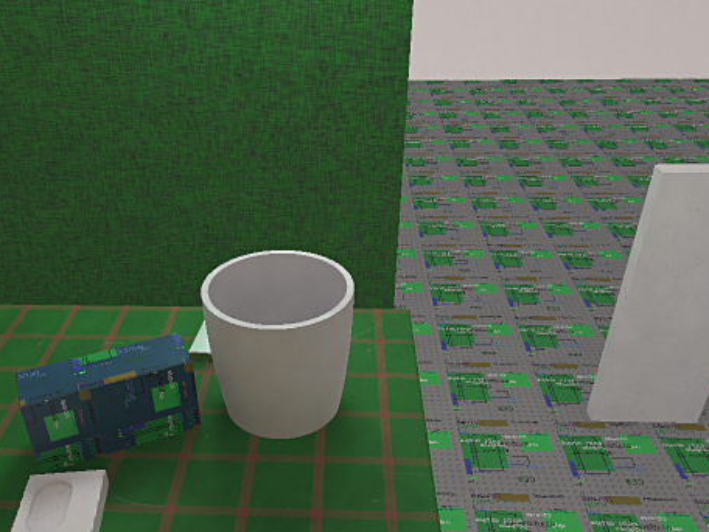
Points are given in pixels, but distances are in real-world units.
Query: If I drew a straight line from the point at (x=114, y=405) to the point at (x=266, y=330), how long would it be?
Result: About 11.2 cm.
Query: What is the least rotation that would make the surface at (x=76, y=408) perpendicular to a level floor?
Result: About 0°.
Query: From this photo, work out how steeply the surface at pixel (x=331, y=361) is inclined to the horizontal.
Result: About 86°.
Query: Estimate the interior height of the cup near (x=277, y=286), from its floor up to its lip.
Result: About 9.2 cm.
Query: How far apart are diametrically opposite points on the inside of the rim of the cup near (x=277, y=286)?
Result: About 8.9 cm.
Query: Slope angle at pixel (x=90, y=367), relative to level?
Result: About 0°.
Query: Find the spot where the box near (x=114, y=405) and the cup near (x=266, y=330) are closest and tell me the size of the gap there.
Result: About 1.4 cm.
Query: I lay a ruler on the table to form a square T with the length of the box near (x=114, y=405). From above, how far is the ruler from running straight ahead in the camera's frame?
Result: About 27°.
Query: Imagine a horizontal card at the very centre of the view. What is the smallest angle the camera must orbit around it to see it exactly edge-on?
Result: About 29°.
